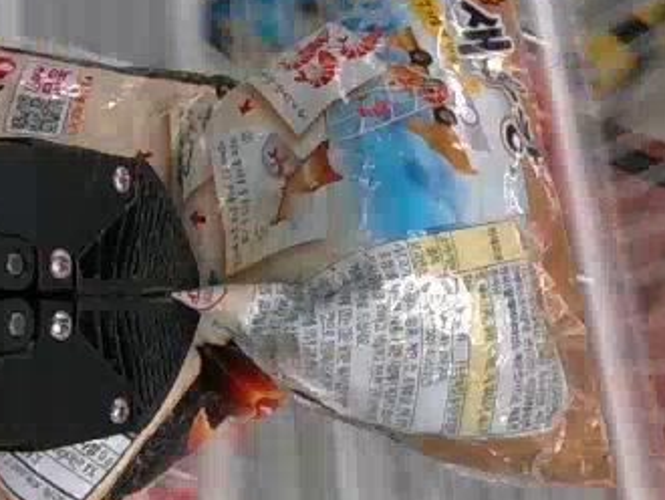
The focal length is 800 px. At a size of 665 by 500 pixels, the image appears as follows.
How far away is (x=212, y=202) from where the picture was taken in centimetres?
19.5

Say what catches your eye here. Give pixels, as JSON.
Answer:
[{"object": "bag", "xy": [406, 194]}]

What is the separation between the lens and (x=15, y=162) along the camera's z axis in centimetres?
13.3

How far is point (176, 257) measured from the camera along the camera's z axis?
0.179 m

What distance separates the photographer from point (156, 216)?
0.172 meters

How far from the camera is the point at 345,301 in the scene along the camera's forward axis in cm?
17.1

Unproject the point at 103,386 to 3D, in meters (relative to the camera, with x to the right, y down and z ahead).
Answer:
(-0.042, 0.026, 0.156)

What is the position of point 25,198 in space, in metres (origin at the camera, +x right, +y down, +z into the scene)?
(-0.048, -0.008, 0.136)

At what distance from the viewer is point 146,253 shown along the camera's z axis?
169 mm

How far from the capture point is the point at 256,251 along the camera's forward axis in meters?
0.185

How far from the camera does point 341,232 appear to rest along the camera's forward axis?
0.178m

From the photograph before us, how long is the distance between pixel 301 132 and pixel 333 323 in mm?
49
